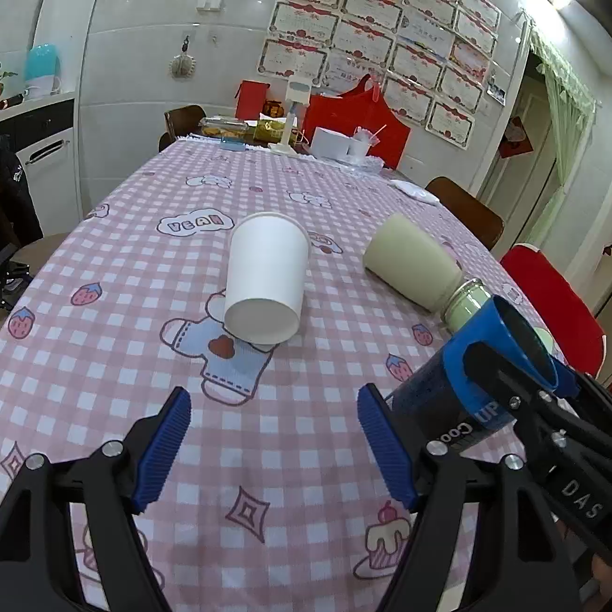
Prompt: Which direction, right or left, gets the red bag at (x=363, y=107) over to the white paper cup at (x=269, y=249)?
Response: left

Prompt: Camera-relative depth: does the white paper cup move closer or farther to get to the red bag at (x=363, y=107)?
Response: farther

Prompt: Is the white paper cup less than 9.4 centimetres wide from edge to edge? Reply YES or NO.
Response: YES

